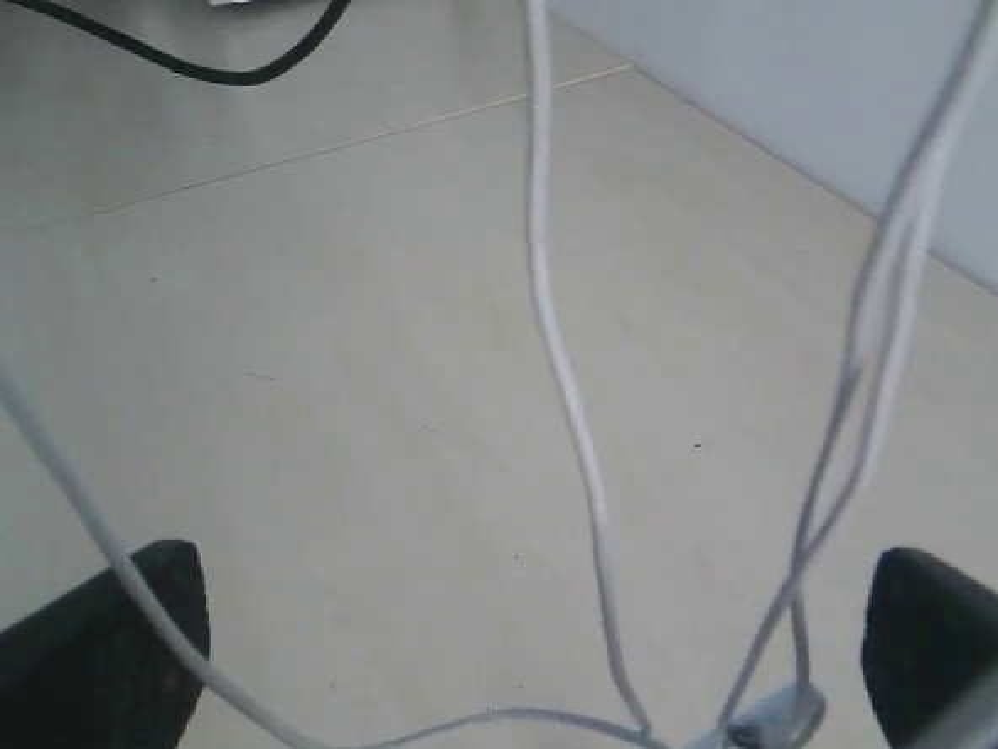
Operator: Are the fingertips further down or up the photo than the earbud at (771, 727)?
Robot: up
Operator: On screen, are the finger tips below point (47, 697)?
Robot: no
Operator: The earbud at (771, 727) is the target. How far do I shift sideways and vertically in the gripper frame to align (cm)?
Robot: 9.9 cm to the right / 18.5 cm down
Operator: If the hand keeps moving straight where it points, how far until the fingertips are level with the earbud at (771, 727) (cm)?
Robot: 16.9 cm
